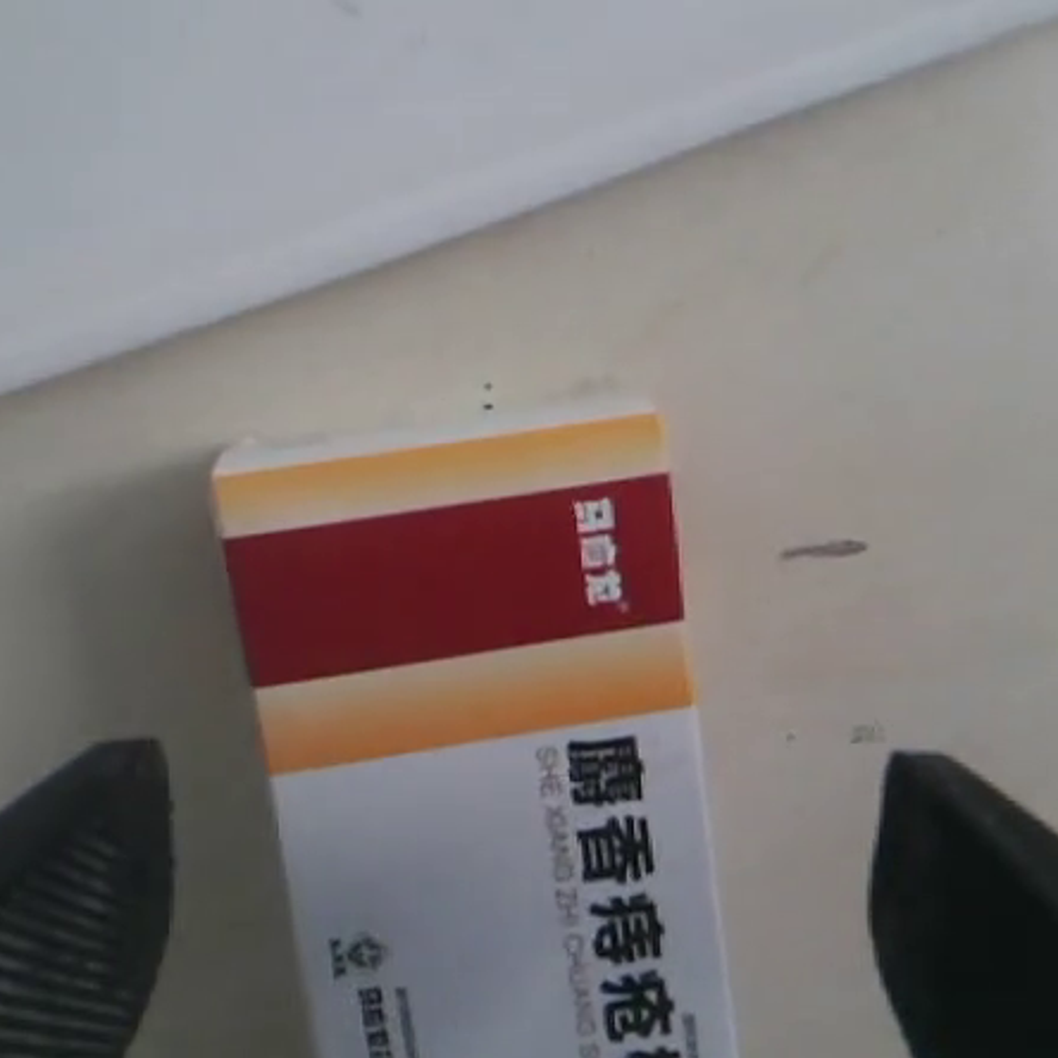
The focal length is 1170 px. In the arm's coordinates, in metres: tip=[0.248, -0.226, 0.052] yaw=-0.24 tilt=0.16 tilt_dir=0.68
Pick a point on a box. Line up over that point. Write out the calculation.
Box: pixel (461, 601)
Spot straight below the gripper: (513, 700)
Offset right in the picture ≈ -0.007 m
Offset up in the picture ≈ 0.013 m
Picture right, in the arm's axes = (cos(yaw), sin(yaw)) = (cos(-0.24), sin(-0.24)) = (0.971, -0.238)
Picture up, in the arm's axes = (-sin(yaw), cos(yaw)) = (0.238, 0.971)
Move = offset right × picture right + offset up × picture up = -0.007 × (0.971, -0.238) + 0.013 × (0.238, 0.971) = (-0.004, 0.014) m
Goal = tip + move = (0.248, -0.226) + (-0.004, 0.014) = (0.244, -0.212) m
Length of the move = √((-0.004)² + 0.014²) = 0.015 m
Already lined up (within 0.02 m)? 0.015 < 0.02, so yes
